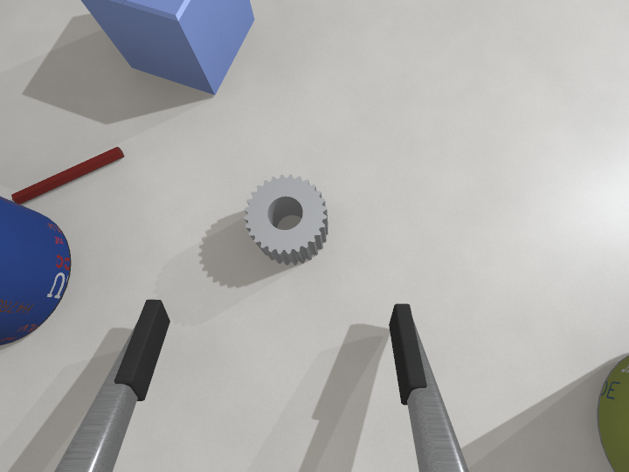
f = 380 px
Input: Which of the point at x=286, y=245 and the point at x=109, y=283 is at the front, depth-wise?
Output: point at x=286, y=245
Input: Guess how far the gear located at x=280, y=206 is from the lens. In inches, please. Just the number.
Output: 5.5
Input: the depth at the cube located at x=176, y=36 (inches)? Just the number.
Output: 5.3
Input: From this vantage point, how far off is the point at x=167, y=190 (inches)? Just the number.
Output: 6.1
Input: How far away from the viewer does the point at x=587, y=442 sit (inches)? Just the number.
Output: 4.9
